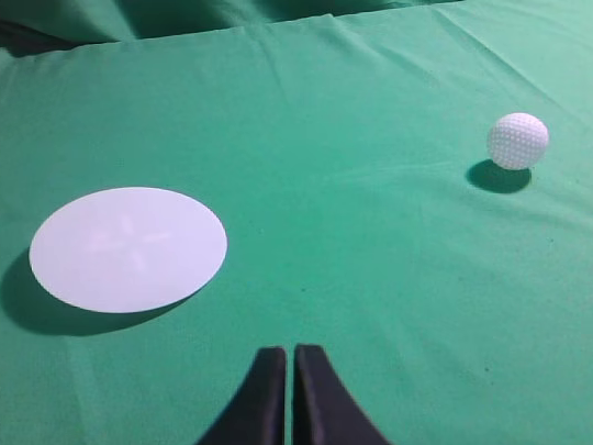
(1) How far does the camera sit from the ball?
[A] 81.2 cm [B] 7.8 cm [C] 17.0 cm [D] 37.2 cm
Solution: D
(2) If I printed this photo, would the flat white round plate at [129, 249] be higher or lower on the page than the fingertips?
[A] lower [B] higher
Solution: B
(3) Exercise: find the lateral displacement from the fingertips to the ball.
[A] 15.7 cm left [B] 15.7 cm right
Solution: B
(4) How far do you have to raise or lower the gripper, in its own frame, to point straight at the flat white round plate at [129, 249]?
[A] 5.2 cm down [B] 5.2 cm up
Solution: A
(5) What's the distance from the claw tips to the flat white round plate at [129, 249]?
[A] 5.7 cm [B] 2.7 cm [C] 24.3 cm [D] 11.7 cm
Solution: C
